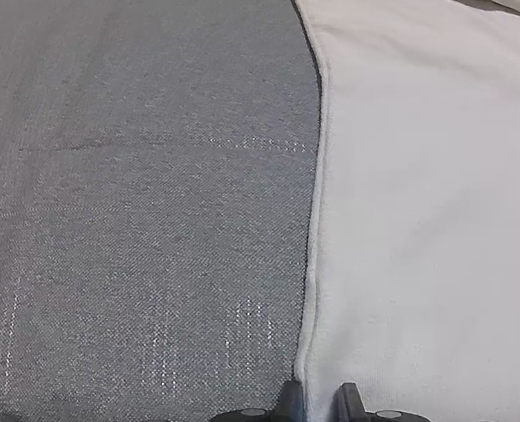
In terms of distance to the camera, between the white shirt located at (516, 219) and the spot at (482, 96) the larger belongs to the spot at (482, 96).
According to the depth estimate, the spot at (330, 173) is 213 mm from the camera.
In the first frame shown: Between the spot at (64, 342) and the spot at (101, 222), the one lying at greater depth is the spot at (101, 222).
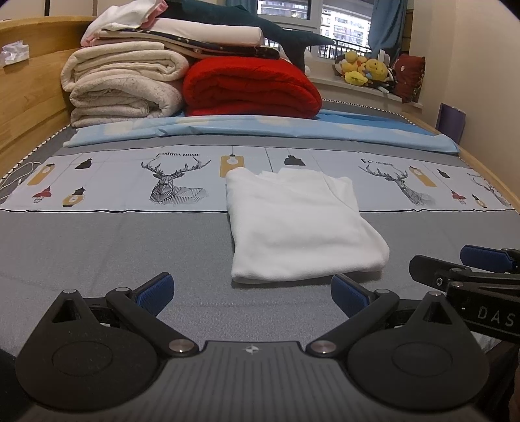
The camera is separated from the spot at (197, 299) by 304 mm.
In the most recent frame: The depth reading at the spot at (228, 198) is 438 mm.
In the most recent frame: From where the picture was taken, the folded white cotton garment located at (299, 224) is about 370 mm away.
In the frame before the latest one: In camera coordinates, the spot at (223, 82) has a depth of 241 mm.
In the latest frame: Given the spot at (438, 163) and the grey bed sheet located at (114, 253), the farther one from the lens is the spot at (438, 163).
